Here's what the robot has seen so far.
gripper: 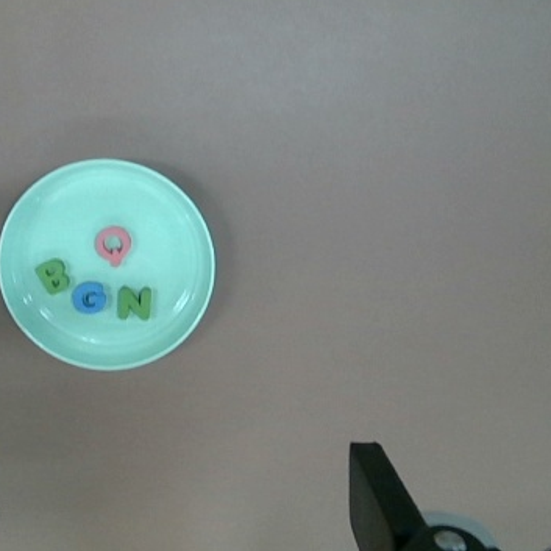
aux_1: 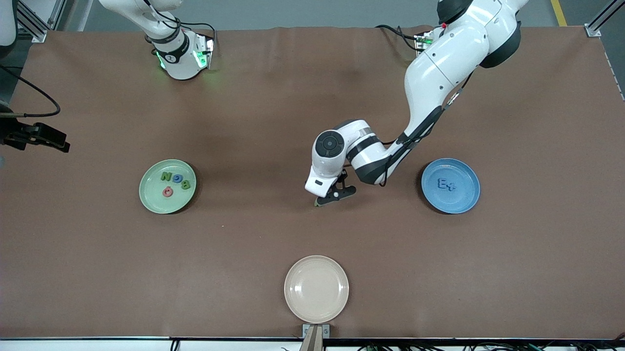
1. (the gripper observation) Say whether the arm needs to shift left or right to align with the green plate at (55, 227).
left
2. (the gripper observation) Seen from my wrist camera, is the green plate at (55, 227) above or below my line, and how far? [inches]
up by 0.8
